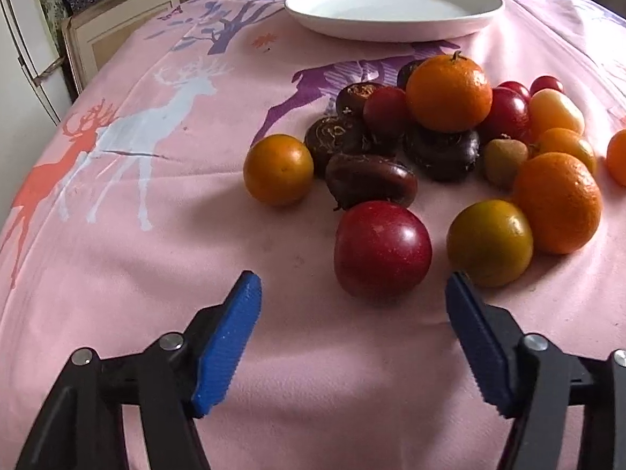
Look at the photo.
How wide does the red fruit at <382, 253> measure?
Side to side, the width of the red fruit at <382, 253> is about 1.5 inches.
Can you measure the red fruit at <382, 253> to the white oval plate at <397, 6>?
The segment joining the red fruit at <382, 253> and the white oval plate at <397, 6> has a length of 14.8 inches.
